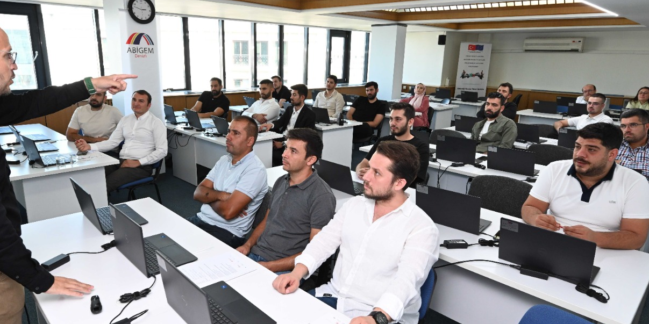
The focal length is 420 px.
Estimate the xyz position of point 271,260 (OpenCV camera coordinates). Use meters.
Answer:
(-0.33, 0.61, 2.54)

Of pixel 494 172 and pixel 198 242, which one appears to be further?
pixel 494 172

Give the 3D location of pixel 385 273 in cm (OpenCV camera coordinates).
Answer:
(28, 52, 195)

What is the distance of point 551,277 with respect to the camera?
2.13 metres

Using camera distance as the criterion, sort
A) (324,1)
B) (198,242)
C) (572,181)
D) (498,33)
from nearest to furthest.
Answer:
(198,242) → (572,181) → (324,1) → (498,33)

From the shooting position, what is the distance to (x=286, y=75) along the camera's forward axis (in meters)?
11.3

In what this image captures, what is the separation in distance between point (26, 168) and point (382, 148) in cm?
332

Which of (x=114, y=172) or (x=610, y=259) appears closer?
(x=610, y=259)

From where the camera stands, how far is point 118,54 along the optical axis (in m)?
5.71

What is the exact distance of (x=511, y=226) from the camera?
7.13ft

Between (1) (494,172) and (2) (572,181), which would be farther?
(1) (494,172)

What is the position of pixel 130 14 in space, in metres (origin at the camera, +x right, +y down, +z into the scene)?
(-2.56, -1.94, 5.41)

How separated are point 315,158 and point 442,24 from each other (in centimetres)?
1004

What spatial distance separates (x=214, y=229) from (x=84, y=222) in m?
0.86

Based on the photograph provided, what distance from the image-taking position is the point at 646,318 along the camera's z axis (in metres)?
3.20

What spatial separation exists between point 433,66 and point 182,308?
42.3 ft

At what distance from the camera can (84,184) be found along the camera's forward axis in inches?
151

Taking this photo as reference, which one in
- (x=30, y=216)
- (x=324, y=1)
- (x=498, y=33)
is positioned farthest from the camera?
(x=498, y=33)

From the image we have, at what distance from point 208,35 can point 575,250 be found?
893 centimetres

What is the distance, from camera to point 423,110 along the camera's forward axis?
817 centimetres

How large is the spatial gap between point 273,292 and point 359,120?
6213 mm

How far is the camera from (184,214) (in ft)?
15.5

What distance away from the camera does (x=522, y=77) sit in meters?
13.2
